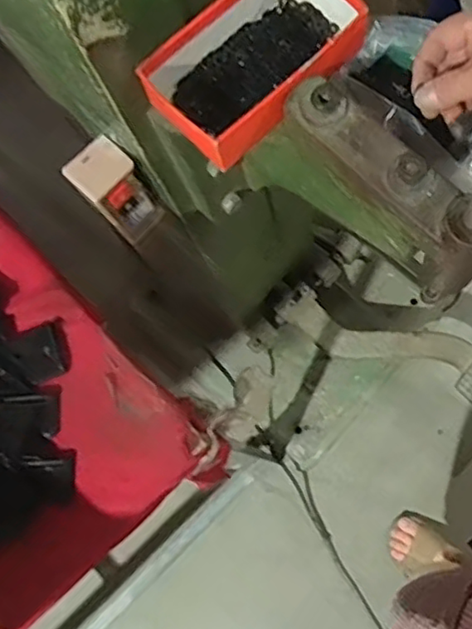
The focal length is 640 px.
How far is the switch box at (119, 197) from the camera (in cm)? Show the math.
Endpoints: (80, 150), (154, 227)
True size: about 9.9 cm
Apparent size = sqrt((154 - 80)^2 + (227 - 150)^2) = 107 px
Depth = focal length * true size / apparent size = 640 * 9.9 / 107 = 59.2 cm
